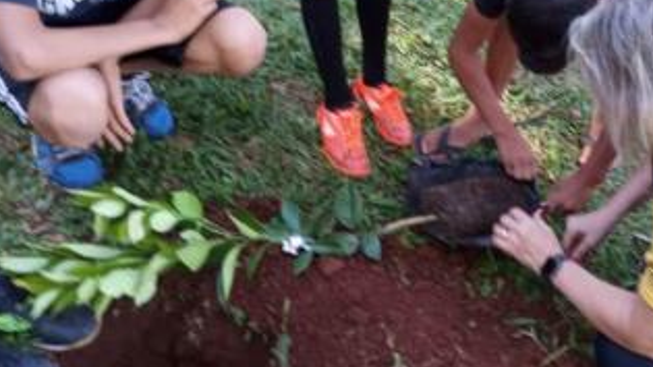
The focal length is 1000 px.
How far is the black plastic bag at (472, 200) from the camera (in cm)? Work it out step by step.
Edge pixels: (406, 200), (539, 200)
Real size ≈ 34.6 cm
Size in pixels = 539 - 406 = 133 px
Depth = focal length * real size / size in pixels = 1000 * 34.6 / 133 = 260.2 cm
